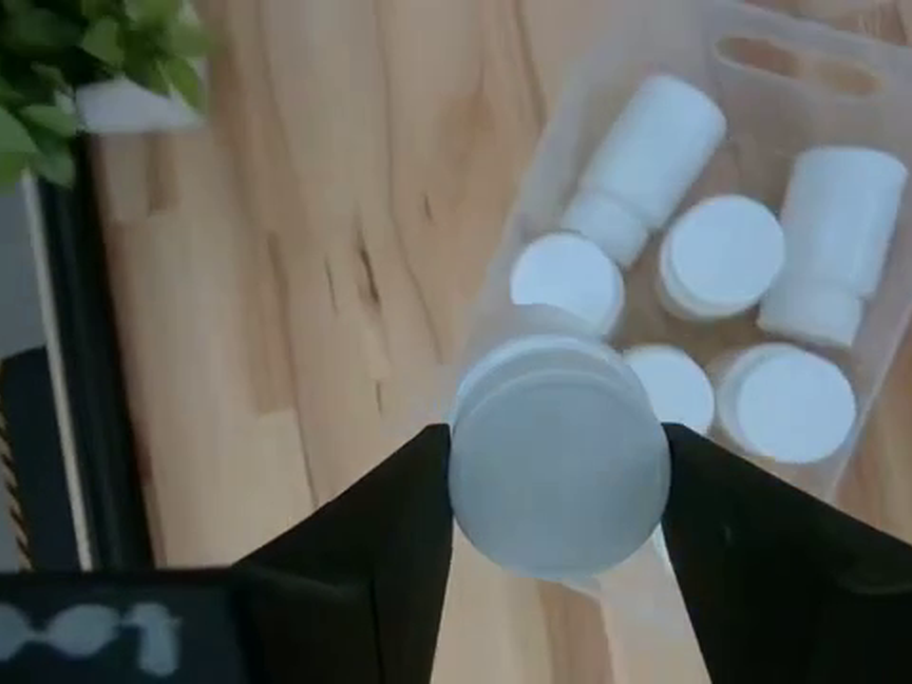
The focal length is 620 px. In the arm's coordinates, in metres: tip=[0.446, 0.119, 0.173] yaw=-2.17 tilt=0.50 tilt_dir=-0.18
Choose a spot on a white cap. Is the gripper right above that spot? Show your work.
White cap: at (567, 278)
Spot straight below the gripper: (563, 455)
Gap right in the image ≈ -0.011 m
Gap up in the image ≈ 0.053 m
Image right, in the arm's axes = (cos(yaw), sin(yaw)) = (cos(-2.17), sin(-2.17)) = (-0.564, -0.826)
Image up, in the arm's axes = (-sin(yaw), cos(yaw)) = (0.826, -0.564)
Move = gap right × image right + gap up × image up = -0.011 × (-0.564, -0.826) + 0.053 × (0.826, -0.564) = (0.050, -0.021) m
Target = tip + move = (0.446, 0.119) + (0.050, -0.021) = (0.496, 0.098) m
Distance to move = √(0.050² + (-0.021)²) = 0.054 m
Lined up (within 0.02 m)? 0.054 ≥ 0.02, so no
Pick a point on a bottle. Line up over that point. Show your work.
Bottle: at (656, 151)
Spot straight below the gripper: (563, 455)
Gap right in the image ≈ 0.020 m
Gap up in the image ≈ 0.107 m
Image right, in the arm's axes = (cos(yaw), sin(yaw)) = (cos(-2.17), sin(-2.17)) = (-0.564, -0.826)
Image up, in the arm's axes = (-sin(yaw), cos(yaw)) = (0.826, -0.564)
Move = gap right × image right + gap up × image up = 0.020 × (-0.564, -0.826) + 0.107 × (0.826, -0.564) = (0.077, -0.077) m
Target = tip + move = (0.446, 0.119) + (0.077, -0.077) = (0.523, 0.042) m
Distance to move = √(0.077² + (-0.077)²) = 0.109 m
Lined up already (within 0.02 m)? 0.109 ≥ 0.02, so no
